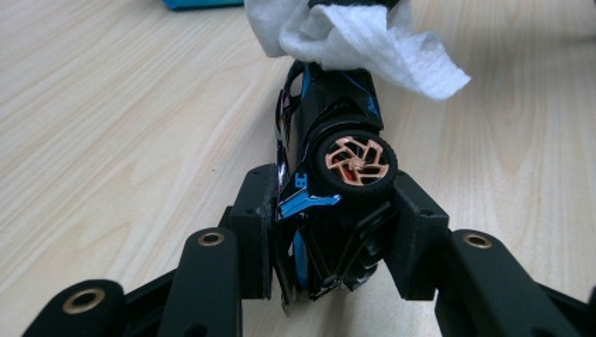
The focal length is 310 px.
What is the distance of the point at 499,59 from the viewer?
8.42 inches

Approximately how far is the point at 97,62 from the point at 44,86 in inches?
1.46

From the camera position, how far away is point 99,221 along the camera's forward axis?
0.14 meters

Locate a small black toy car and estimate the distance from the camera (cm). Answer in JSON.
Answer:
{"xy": [343, 141], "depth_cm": 8.1}

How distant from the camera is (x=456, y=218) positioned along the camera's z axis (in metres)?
0.14

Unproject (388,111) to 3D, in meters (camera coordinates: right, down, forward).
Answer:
(0.055, -0.035, 0.185)

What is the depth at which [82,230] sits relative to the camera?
0.14 meters

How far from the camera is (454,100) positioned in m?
0.19

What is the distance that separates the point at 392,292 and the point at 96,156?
0.548ft

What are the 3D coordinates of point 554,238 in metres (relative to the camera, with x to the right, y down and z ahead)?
(0.115, 0.031, 0.136)

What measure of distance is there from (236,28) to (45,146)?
15.5 centimetres

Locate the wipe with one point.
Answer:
(364, 35)

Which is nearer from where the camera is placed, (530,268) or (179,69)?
(530,268)

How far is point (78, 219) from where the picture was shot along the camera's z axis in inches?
5.71

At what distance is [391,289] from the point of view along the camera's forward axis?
12.4 centimetres

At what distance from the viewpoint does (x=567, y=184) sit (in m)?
0.15

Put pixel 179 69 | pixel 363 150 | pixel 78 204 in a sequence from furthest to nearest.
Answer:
pixel 179 69, pixel 78 204, pixel 363 150

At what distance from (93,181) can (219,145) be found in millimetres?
67
